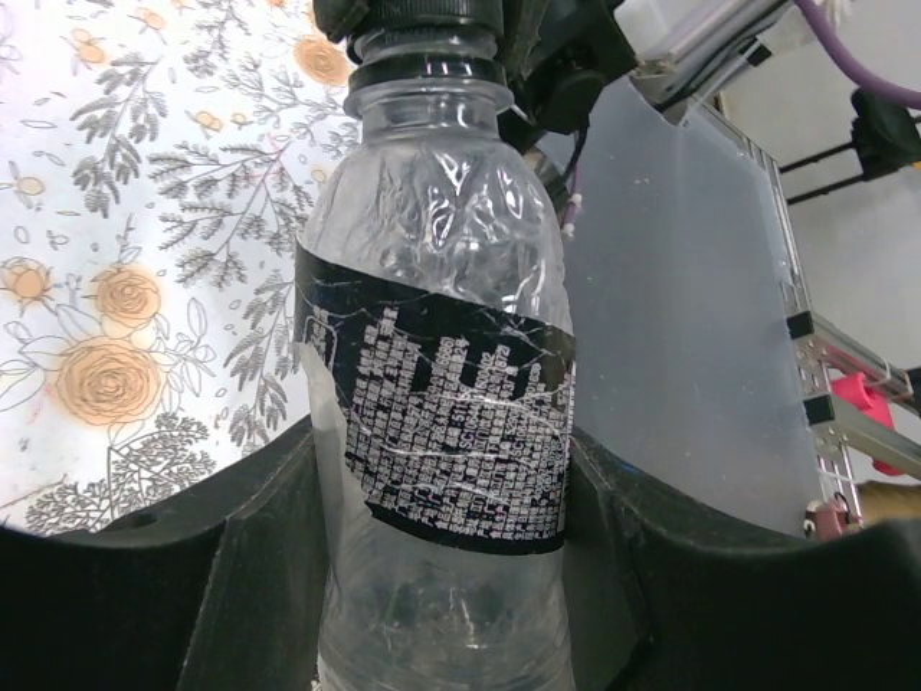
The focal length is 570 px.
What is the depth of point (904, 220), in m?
2.149
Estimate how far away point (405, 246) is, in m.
0.088
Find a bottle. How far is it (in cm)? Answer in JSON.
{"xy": [436, 327], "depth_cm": 8.7}
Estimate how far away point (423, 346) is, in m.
0.087
